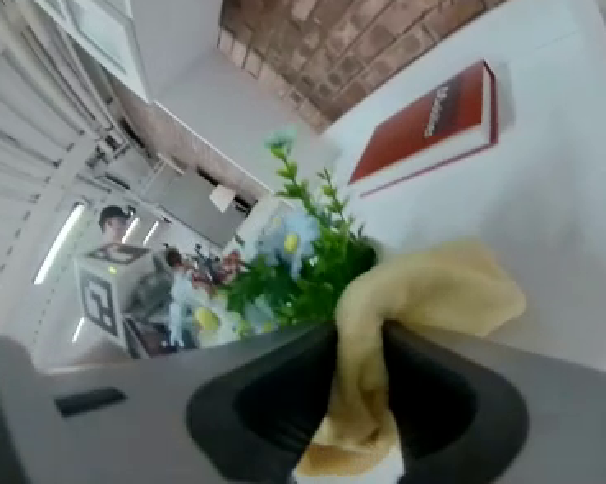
Where in the image do you see a yellow cloth, and how far from the camera (in mm)?
(426, 292), 107 mm
Estimate the real-world distance between the spot at (437, 59) and the spot at (449, 148).
As the crow flies, the spot at (437, 59) to the spot at (449, 148) is 222 mm.
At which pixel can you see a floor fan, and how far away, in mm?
I can't answer that: there isn't a floor fan in the photo.
